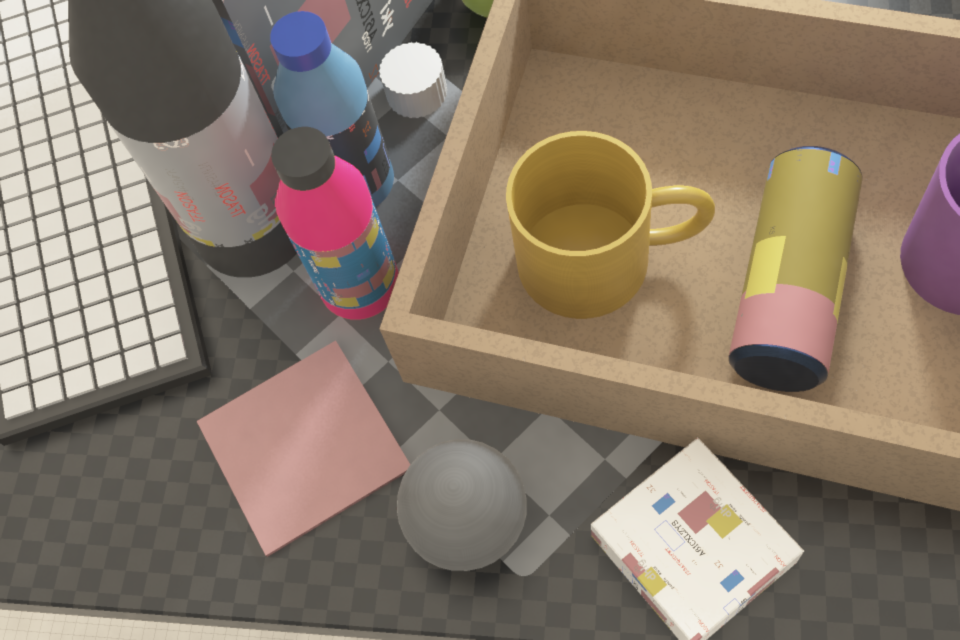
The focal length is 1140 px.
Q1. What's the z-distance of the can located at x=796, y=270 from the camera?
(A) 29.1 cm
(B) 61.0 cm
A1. B

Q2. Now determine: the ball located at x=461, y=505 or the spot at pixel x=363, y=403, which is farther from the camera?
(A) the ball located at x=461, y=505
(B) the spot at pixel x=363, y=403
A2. B

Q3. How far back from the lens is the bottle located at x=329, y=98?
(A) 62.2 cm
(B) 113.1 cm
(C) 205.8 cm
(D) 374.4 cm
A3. A

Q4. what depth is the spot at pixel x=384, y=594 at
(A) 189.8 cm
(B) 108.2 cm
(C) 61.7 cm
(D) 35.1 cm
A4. C

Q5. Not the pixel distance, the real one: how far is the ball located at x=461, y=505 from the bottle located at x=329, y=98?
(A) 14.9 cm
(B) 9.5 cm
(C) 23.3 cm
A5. C

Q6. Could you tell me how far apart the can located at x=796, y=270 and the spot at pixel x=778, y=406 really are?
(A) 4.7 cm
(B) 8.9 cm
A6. B

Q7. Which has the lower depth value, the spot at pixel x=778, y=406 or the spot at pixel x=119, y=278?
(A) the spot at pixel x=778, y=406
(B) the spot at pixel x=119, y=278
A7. A

